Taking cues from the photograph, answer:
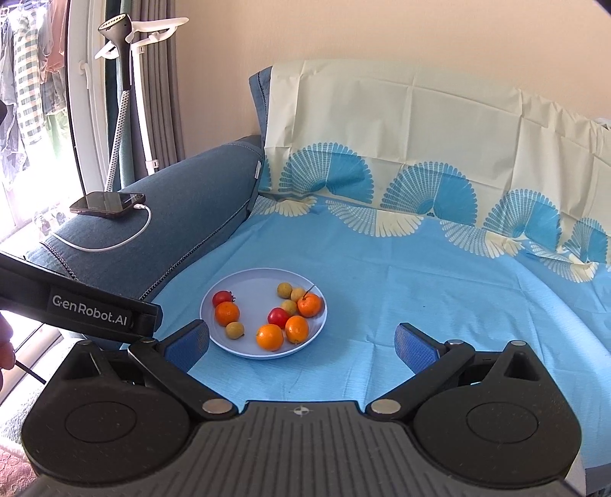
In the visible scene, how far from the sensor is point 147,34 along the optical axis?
1.862 ft

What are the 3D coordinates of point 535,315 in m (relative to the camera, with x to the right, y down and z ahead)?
(0.467, 0.119, 0.425)

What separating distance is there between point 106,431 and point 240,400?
1.064 feet

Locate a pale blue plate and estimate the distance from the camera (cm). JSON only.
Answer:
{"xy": [251, 281], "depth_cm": 50.8}

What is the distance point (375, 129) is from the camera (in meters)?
0.68

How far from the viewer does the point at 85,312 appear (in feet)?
0.30

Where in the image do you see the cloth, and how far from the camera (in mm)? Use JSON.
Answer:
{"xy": [438, 290], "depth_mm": 511}

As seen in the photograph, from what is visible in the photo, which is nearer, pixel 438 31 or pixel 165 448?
pixel 165 448

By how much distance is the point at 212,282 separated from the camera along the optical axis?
509mm

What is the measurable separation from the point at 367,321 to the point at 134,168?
3.055ft

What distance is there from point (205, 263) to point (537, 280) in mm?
718

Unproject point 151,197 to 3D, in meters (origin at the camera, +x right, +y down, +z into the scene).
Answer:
(-0.283, -0.111, 0.473)

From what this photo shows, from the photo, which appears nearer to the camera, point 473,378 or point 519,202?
point 473,378

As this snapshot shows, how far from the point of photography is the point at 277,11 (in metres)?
0.70

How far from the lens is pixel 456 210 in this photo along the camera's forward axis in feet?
2.27

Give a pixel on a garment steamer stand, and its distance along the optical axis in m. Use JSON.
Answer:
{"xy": [126, 77], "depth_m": 0.624}

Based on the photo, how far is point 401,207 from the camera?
73.6 cm

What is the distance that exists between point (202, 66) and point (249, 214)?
2.206 ft

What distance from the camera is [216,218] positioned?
0.62 metres

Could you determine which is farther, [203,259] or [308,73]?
[308,73]
